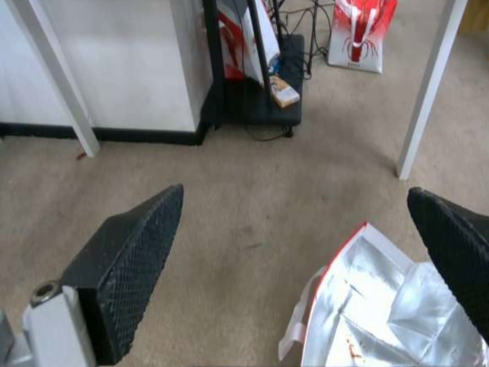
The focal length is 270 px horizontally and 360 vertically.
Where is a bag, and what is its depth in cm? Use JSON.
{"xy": [364, 7], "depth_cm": 132.8}
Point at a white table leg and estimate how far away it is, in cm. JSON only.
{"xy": [417, 127], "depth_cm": 87.4}
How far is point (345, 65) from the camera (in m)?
1.498
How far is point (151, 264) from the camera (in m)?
0.085
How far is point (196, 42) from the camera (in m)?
1.071
